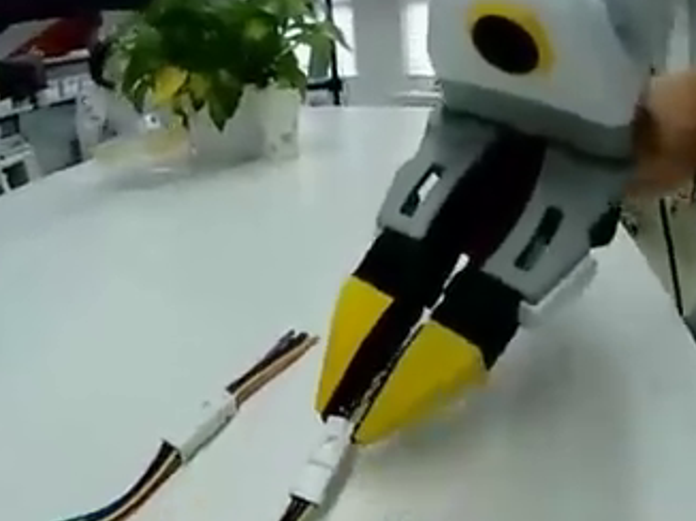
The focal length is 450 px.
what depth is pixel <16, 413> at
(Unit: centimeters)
16.9
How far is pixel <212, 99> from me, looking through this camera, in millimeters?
609
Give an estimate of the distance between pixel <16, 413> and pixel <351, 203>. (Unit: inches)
13.7
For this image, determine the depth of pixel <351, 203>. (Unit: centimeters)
44.7
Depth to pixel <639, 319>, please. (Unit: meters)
0.232
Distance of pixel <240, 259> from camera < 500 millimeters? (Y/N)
Y
